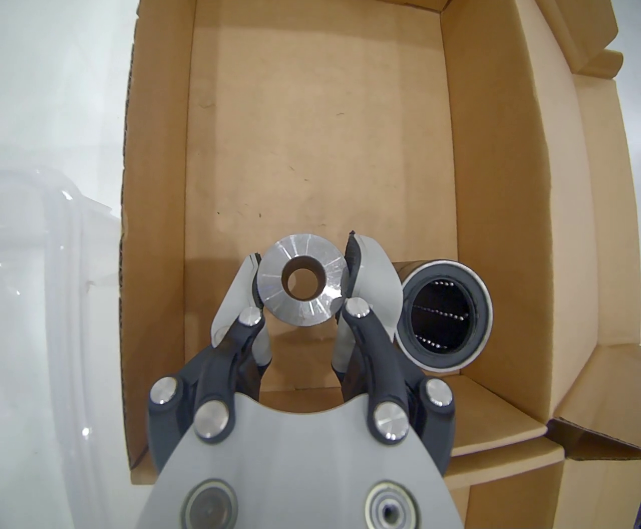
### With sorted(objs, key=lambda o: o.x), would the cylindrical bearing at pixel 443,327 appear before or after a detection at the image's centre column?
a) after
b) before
a)

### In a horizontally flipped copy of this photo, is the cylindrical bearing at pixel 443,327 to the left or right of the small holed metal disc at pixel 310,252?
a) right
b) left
b)

